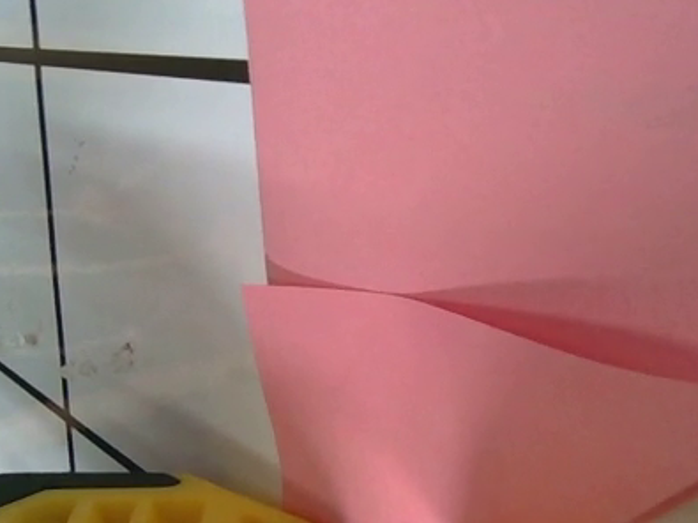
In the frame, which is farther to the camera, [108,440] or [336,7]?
[108,440]

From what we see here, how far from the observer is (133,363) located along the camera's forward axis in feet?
0.567

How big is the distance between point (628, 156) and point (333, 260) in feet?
0.172

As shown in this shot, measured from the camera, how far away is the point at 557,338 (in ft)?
0.294

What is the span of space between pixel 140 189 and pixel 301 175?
0.053 meters

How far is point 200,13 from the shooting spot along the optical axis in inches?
5.22

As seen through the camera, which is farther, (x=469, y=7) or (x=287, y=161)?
(x=287, y=161)

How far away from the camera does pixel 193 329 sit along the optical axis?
0.151 metres

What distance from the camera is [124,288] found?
0.556 ft

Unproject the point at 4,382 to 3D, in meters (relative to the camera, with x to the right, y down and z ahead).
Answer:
(-0.117, 0.041, 0.241)

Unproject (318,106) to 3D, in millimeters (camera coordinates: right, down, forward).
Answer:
(-5, -25, 115)

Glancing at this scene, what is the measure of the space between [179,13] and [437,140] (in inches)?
2.59

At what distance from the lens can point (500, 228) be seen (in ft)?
0.307

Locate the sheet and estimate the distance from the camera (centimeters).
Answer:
(564, 121), 8.5 centimeters

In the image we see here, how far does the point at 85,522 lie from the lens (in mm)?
126

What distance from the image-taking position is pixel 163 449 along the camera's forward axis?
0.169m

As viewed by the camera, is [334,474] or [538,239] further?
[334,474]

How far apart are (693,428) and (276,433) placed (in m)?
0.081
